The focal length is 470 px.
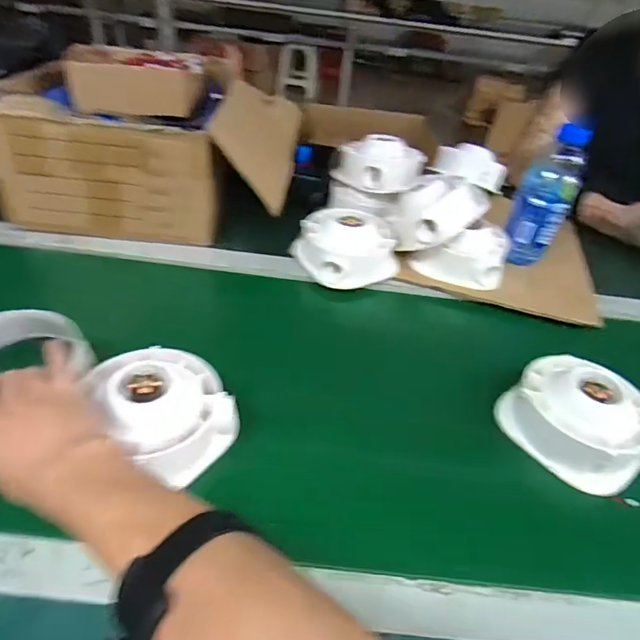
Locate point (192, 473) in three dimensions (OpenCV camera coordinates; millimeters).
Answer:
(-114, 138, 420)

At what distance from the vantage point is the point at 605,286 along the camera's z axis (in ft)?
2.978

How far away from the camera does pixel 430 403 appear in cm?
74.3

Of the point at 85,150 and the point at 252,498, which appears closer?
the point at 85,150

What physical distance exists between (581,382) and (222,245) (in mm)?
512

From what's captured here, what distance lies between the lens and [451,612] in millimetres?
357

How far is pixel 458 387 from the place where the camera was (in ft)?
2.407

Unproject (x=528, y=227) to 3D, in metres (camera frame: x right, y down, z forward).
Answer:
(0.321, -0.143, 0.721)

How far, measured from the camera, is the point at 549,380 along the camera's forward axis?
497 mm

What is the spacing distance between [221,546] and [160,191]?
1.763 ft

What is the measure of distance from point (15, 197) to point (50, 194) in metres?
0.044

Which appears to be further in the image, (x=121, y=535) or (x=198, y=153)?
(x=198, y=153)

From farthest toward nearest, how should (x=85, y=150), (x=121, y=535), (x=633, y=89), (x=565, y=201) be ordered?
(x=633, y=89) → (x=565, y=201) → (x=85, y=150) → (x=121, y=535)

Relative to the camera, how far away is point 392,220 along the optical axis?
2.276 feet

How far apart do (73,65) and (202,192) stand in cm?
28.7

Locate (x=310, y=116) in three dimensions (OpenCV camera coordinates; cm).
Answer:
(-3.3, -67.9, 156.5)

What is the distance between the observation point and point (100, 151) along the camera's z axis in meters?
0.605

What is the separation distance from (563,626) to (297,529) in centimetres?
45.1

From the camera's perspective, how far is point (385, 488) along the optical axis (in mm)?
744

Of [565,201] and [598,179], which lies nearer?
[565,201]

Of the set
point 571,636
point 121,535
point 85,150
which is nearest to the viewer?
point 121,535

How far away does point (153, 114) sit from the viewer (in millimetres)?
734

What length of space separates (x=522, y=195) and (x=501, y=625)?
588 millimetres
